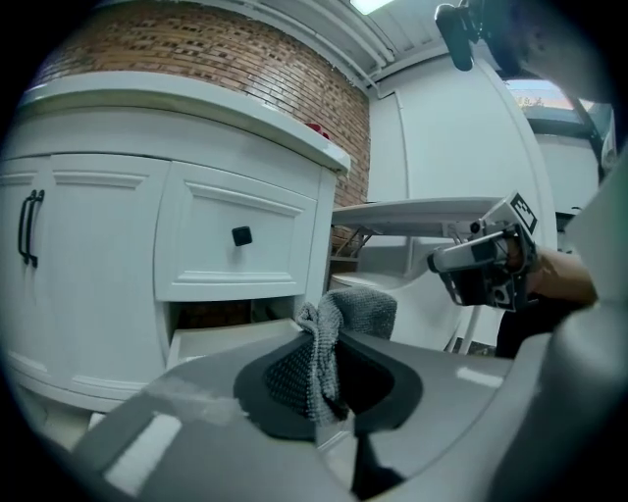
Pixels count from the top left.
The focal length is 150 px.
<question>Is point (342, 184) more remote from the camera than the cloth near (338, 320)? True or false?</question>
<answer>true</answer>
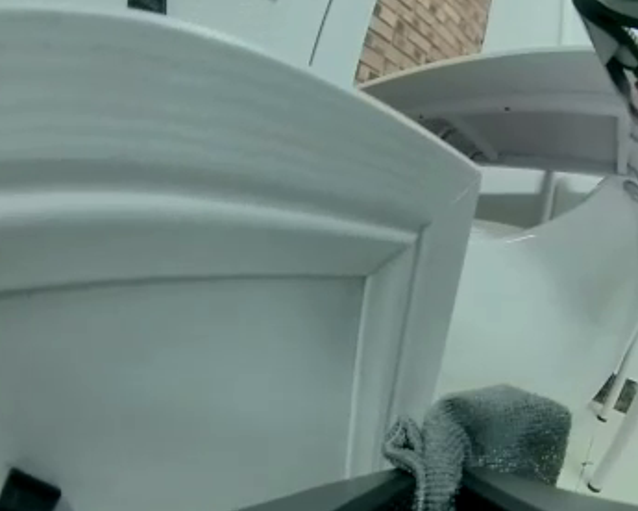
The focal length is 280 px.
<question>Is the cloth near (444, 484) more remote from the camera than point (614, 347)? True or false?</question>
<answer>false</answer>
